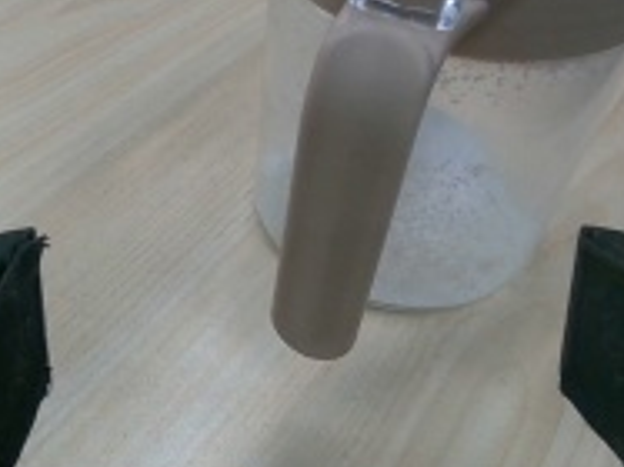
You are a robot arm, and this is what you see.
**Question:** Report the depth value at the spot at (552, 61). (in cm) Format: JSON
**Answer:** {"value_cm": 13.1}

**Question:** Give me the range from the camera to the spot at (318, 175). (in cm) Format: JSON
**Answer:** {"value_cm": 11.7}

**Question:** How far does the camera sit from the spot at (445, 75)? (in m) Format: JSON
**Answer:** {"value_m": 0.132}

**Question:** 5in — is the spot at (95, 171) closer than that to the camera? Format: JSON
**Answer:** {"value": false}

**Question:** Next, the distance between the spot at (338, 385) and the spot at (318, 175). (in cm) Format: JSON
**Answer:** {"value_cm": 6.8}

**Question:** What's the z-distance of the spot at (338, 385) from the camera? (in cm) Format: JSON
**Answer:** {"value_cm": 16.8}

